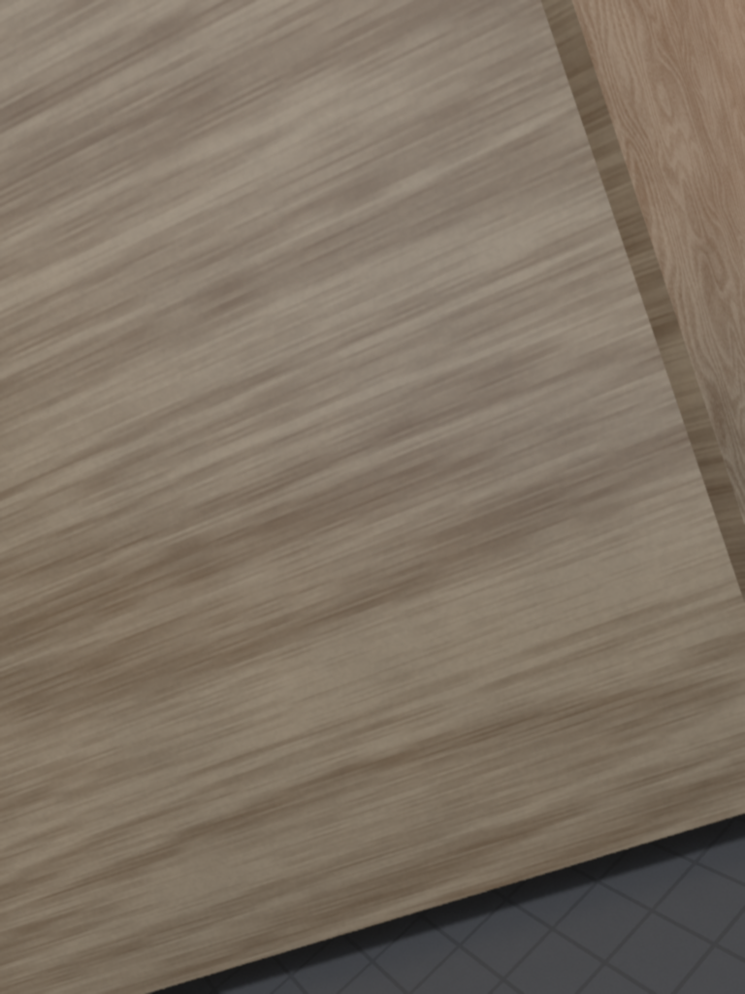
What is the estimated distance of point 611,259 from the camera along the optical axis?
0.096m

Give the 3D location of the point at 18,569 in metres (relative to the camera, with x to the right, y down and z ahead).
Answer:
(-0.047, 0.010, 0.112)

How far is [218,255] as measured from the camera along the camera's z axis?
0.324 feet

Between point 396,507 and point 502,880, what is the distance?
58mm

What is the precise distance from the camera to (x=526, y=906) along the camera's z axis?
4.81 inches

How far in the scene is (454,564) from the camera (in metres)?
0.108

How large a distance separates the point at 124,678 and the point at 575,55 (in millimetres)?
98

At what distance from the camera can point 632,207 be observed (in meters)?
0.106

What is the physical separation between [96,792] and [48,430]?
0.053 m

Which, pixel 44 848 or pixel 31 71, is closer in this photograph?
pixel 31 71

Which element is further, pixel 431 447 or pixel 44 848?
pixel 44 848

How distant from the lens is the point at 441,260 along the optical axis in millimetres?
97

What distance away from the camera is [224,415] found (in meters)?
0.104

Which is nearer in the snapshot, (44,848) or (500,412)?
(500,412)

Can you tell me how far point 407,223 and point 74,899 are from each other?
0.108 meters

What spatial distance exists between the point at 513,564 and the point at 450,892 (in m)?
0.051

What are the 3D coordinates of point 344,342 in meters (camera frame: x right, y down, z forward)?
(-0.003, -0.018, 0.101)

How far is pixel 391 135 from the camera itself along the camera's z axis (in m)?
0.094

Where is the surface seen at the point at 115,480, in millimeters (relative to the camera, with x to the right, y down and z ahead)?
(-33, -2, 108)

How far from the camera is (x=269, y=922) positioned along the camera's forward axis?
126 mm

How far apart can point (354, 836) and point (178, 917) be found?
31 millimetres
